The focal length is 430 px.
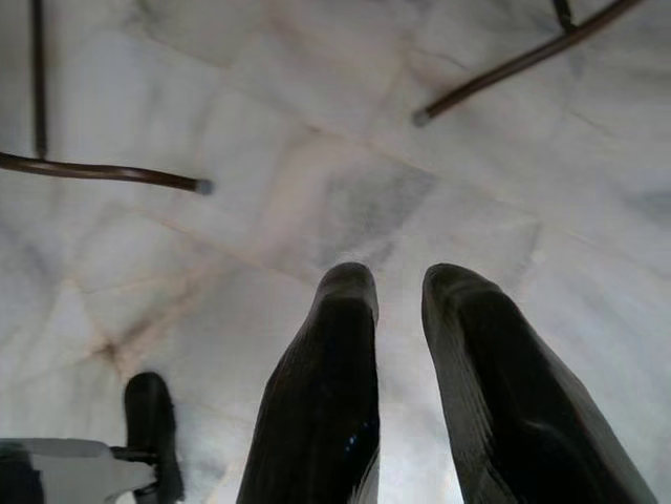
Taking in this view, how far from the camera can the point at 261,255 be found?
2.285 feet

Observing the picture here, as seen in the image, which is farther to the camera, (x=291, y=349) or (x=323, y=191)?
(x=323, y=191)

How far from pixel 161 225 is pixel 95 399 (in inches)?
11.59

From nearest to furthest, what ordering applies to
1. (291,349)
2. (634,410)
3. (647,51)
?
(291,349) → (634,410) → (647,51)

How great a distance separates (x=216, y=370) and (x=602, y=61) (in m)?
0.91

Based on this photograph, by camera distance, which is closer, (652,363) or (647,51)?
(652,363)

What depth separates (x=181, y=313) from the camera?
68.1 centimetres

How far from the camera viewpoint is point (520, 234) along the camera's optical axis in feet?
2.26

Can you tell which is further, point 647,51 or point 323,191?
point 647,51

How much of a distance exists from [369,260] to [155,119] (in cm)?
50.0

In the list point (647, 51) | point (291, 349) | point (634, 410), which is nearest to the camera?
point (291, 349)

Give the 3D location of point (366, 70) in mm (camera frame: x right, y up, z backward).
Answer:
(54, 337, -806)

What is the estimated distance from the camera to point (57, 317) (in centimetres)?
69.3

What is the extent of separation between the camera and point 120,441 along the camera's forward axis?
64.8 centimetres

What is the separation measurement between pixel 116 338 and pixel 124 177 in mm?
257

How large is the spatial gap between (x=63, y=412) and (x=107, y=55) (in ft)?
2.20

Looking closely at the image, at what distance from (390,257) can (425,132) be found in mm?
233

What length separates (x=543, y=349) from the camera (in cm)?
6.5

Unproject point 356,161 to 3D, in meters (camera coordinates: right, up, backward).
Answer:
(0.033, 0.150, -0.732)

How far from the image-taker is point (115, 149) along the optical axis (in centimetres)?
80.1

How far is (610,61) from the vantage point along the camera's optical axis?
0.83 meters

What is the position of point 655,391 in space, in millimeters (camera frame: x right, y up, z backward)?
(476, -214, -636)

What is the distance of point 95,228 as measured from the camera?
735mm
